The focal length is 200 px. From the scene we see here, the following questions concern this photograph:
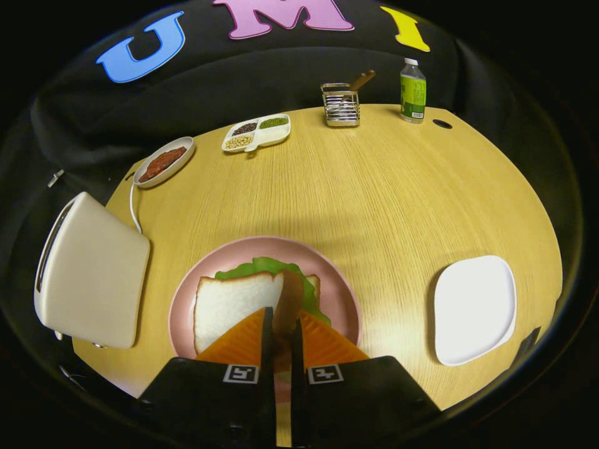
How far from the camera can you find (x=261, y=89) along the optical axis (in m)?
0.449

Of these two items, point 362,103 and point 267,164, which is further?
point 362,103

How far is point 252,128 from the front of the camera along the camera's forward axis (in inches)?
16.82

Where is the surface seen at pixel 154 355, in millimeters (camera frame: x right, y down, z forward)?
(-190, 199, 163)

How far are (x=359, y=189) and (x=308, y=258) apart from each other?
14.4cm

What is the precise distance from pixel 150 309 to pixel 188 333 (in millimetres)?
95

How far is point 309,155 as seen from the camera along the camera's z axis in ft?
1.145

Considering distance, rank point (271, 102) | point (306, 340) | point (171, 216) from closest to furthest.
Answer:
point (306, 340)
point (171, 216)
point (271, 102)

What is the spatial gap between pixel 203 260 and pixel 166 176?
30.9 cm

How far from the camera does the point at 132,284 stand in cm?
19.7

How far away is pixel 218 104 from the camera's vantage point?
0.464m

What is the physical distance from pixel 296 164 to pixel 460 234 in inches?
11.19

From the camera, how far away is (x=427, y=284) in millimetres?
188

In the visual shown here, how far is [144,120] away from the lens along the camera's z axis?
0.427m

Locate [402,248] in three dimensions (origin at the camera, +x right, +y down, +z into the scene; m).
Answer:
(0.122, 0.031, 0.220)

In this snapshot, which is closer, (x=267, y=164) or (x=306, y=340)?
(x=306, y=340)

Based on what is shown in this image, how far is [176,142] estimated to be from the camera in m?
0.469
